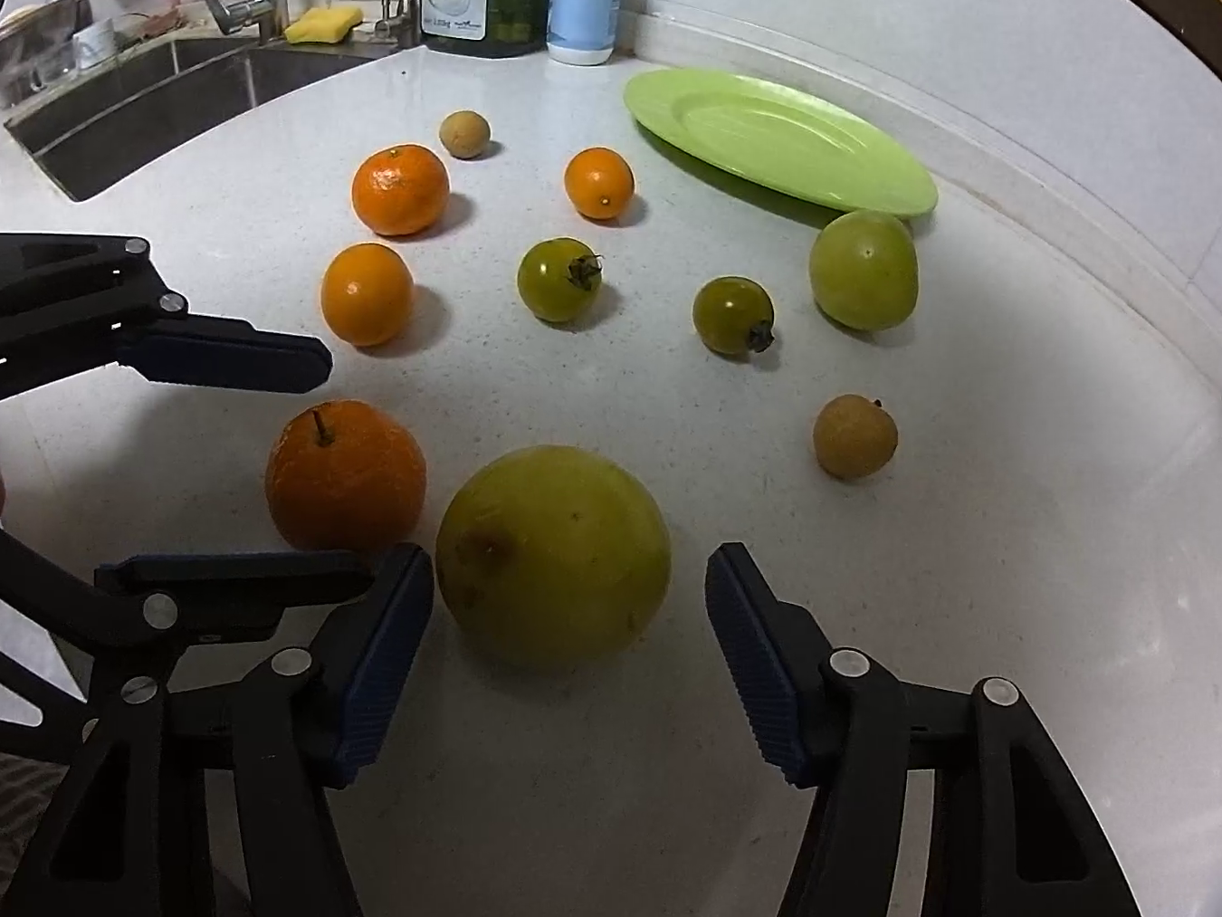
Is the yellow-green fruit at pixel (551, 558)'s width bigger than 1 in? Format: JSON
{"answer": true}

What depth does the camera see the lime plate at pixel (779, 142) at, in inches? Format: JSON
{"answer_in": 13.1}

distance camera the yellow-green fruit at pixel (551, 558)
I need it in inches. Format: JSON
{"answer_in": 3.7}

